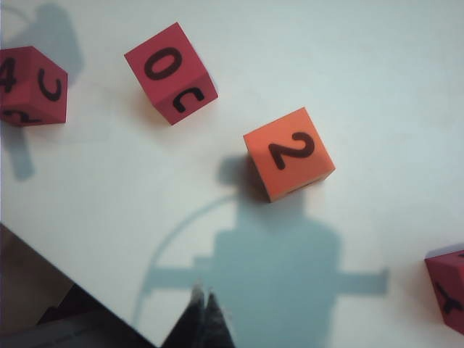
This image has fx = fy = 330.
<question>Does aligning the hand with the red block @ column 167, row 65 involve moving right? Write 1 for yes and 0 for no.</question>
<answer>0</answer>
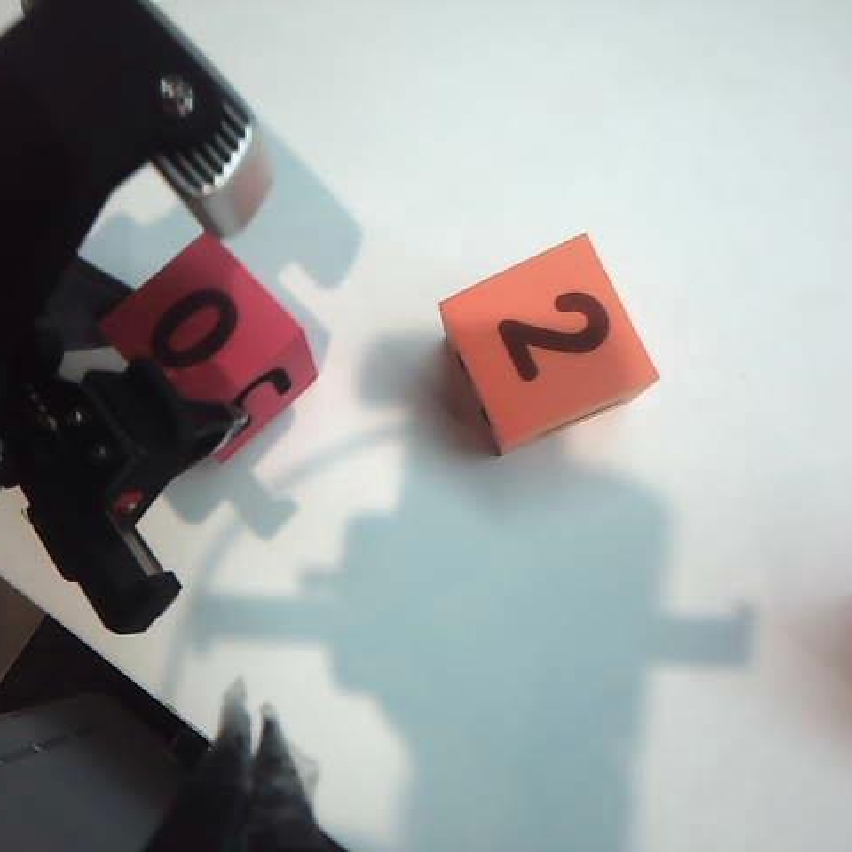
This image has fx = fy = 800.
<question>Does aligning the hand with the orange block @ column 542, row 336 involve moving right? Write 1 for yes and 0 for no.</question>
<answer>1</answer>
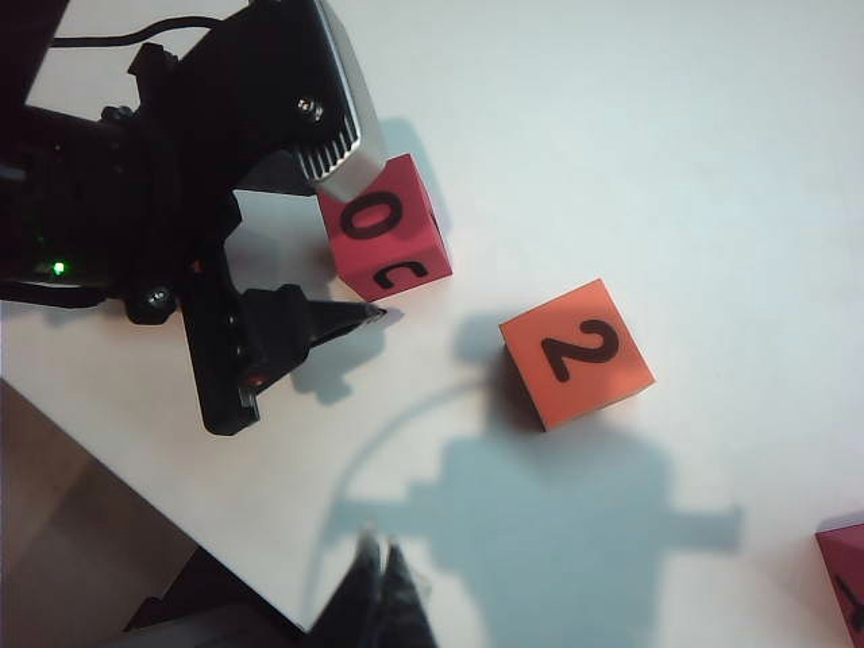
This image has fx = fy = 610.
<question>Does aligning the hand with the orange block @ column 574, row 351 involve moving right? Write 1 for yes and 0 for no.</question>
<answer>1</answer>
